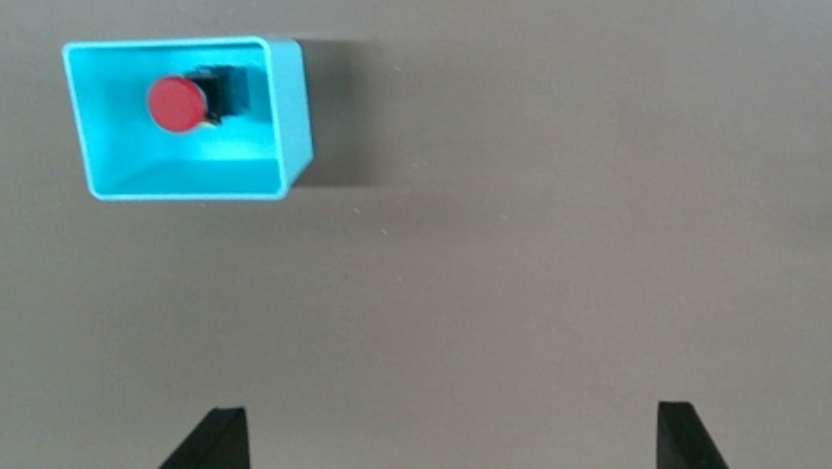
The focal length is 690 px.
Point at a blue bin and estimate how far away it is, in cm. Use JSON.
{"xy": [252, 156], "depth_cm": 53.5}
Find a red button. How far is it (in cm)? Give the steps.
Position in the image: (177, 102)
Edges: (148, 105), (205, 105)
Span in pixels = 205 - 148 = 57 px
Actual span ≈ 3.8 cm
Distance = focal length × actual span / span in pixels = 690 × 3.8 / 57 = 46.0 cm
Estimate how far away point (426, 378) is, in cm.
57.0
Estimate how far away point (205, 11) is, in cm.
51.0
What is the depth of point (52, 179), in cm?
55.9
